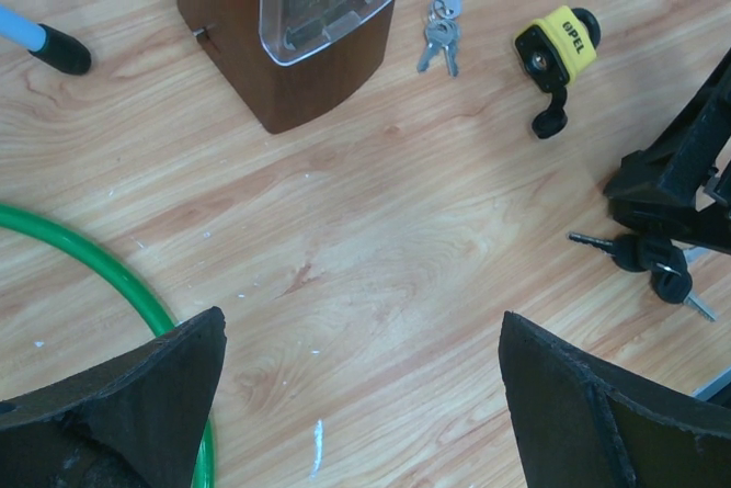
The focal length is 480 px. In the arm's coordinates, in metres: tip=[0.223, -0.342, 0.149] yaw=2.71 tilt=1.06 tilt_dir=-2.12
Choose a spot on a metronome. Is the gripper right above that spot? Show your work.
Metronome: at (294, 49)
Going straight down, the gripper lands at: (312, 331)
Gap right in the image ≈ -0.021 m
Gap up in the image ≈ 0.132 m
Image right, in the arm's axes = (cos(yaw), sin(yaw)) = (cos(2.71), sin(2.71)) = (-0.908, 0.418)
Image up, in the arm's axes = (-sin(yaw), cos(yaw)) = (-0.418, -0.908)
Move = gap right * image right + gap up * image up = -0.021 * (-0.908, 0.418) + 0.132 * (-0.418, -0.908) = (-0.036, -0.129) m
New position = tip + move = (0.223, -0.342) + (-0.036, -0.129) = (0.187, -0.471) m
Distance to move = sqrt((-0.036)^2 + (-0.129)^2) = 0.134 m
Lined up (within 0.02 m)? 0.134 >= 0.02, so no
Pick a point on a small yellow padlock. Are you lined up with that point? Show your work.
Small yellow padlock: at (559, 41)
Going straight down, the gripper lands at: (312, 331)
Gap right in the image ≈ 0.152 m
Gap up in the image ≈ 0.189 m
Image right, in the arm's axes = (cos(yaw), sin(yaw)) = (cos(2.71), sin(2.71)) = (-0.908, 0.418)
Image up, in the arm's axes = (-sin(yaw), cos(yaw)) = (-0.418, -0.908)
Move = gap right * image right + gap up * image up = 0.152 * (-0.908, 0.418) + 0.189 * (-0.418, -0.908) = (-0.217, -0.108) m
New position = tip + move = (0.223, -0.342) + (-0.217, -0.108) = (0.006, -0.450) m
Distance to move = sqrt((-0.217)^2 + (-0.108)^2) = 0.242 m
Lined up (within 0.02 m)? 0.242 >= 0.02, so no
